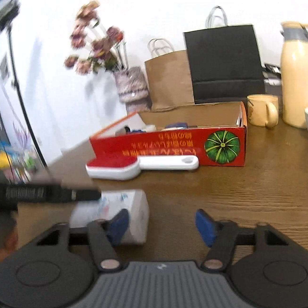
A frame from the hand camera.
Which is nearer to the camera, would you say: the container @ <139, 215> or the point at <114, 100>?
Answer:
container @ <139, 215>
Depth to the point at <233, 72>, please. (in mm)
Answer:
495
For this photo, is the point at <99, 267> or the point at <139, 53> closer to the camera?
Answer:
point at <99, 267>
whats closer to the camera the point at <216, 136> or the point at <52, 134>
Answer:
point at <216, 136>
